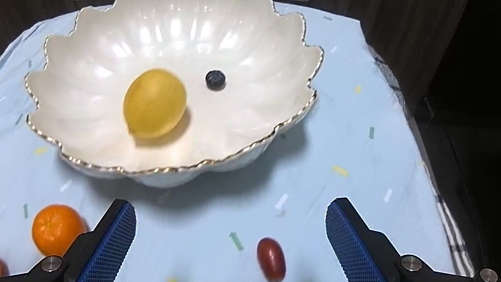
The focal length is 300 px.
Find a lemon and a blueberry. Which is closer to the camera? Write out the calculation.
Lemon: at (154, 103), depth ≈ 24.1 cm
Blueberry: at (216, 81), depth ≈ 30.2 cm
Depths: 24.1 < 30.2
Closer to the camera: lemon
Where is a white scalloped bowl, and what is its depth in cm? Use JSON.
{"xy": [189, 32], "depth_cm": 35.6}
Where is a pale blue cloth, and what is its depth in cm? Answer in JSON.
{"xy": [354, 147], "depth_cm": 26.4}
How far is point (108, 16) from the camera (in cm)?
33.1
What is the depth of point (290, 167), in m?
0.255
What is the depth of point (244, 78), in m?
0.322
